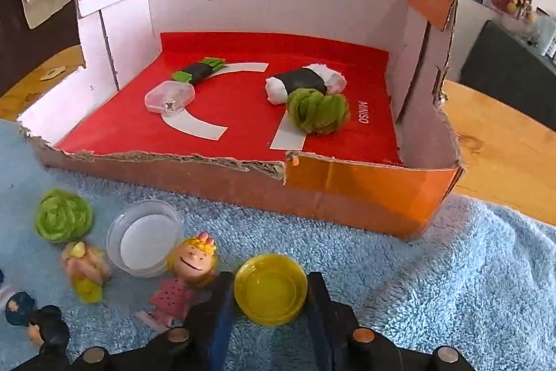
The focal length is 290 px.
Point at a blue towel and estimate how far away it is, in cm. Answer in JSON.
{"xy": [499, 285], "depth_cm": 11.9}
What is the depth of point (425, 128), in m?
0.148
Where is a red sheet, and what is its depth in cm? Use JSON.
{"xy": [233, 100], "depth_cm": 21.8}
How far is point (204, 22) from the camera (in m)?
0.256
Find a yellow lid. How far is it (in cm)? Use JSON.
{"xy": [269, 283], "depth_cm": 11.9}
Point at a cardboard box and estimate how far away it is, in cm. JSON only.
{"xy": [381, 29], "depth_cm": 21.8}
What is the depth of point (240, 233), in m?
0.143
